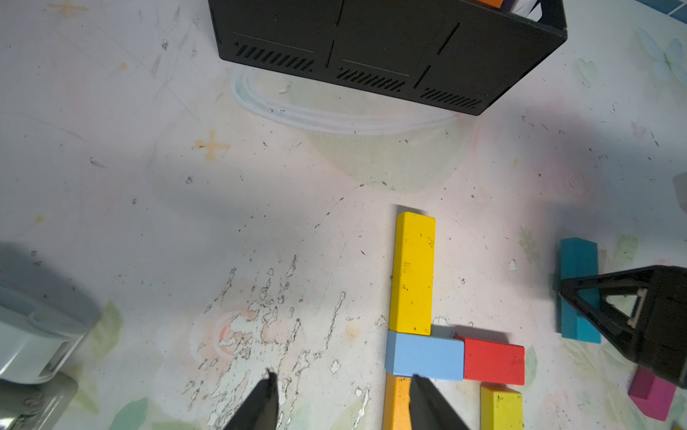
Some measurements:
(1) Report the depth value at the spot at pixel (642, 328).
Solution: 6.6 inches
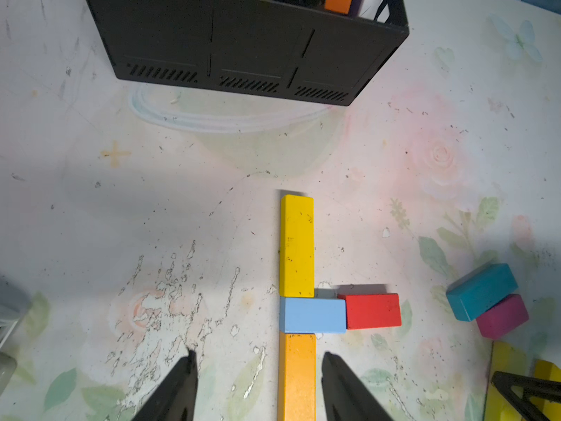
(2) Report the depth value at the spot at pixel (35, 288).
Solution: 6.4 inches
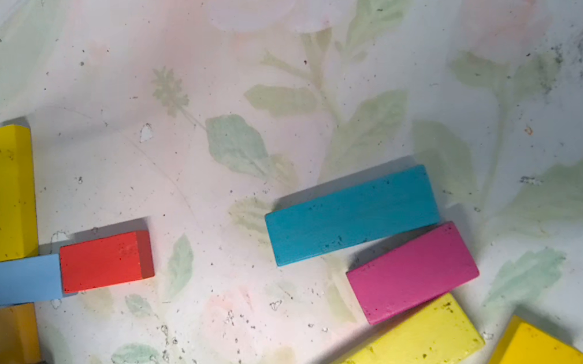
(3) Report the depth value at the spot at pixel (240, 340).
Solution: 9.2 inches
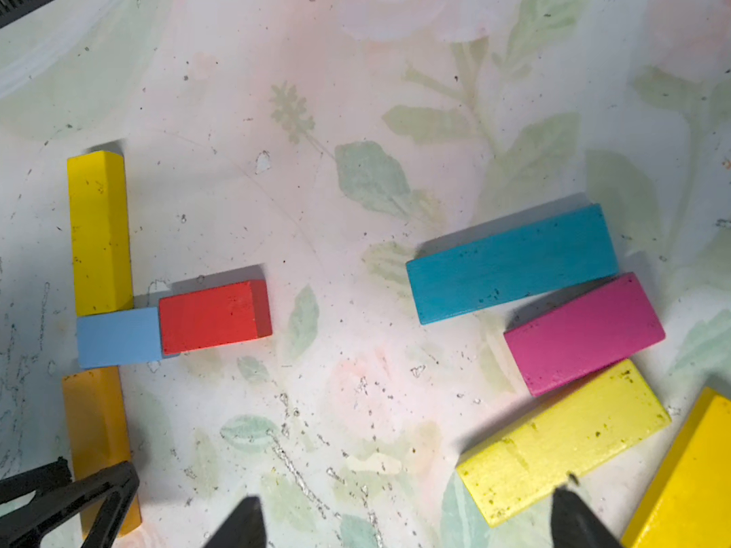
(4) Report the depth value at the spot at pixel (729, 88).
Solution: 7.2 inches
